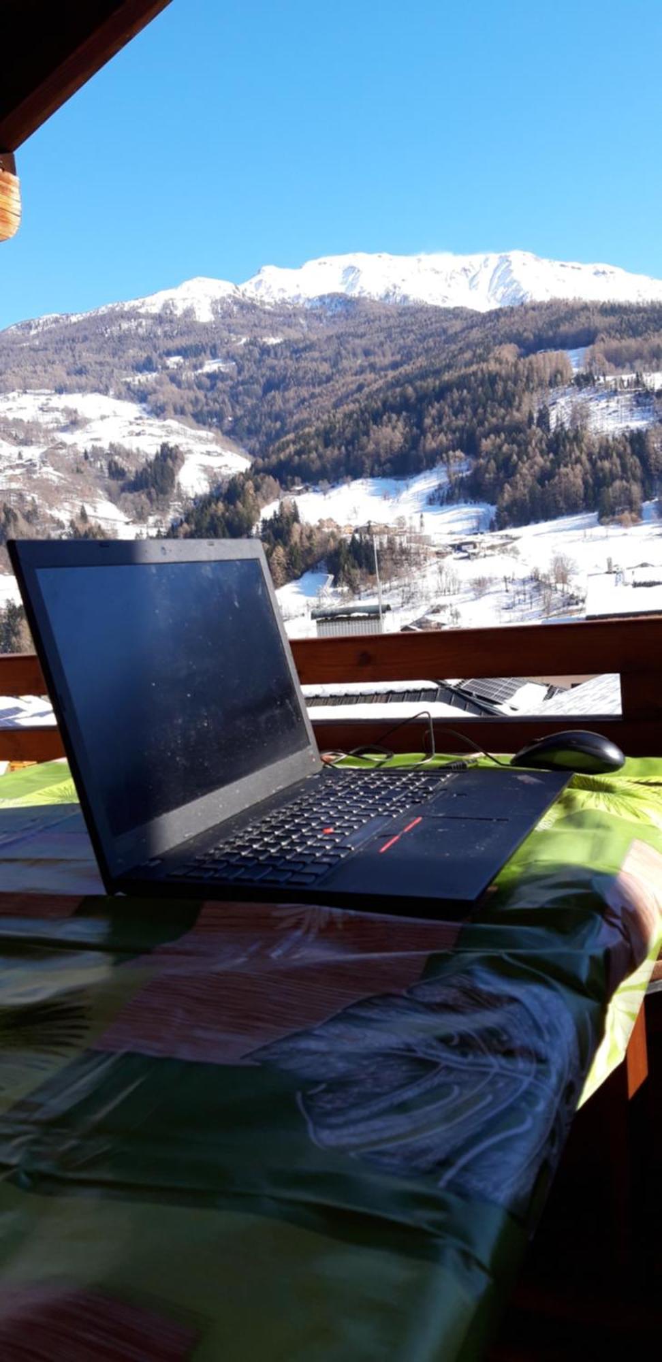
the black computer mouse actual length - 0.089 m.
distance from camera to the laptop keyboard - 0.892 m.
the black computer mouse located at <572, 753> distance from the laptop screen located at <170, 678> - 0.355 m.
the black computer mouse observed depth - 1.085 m.
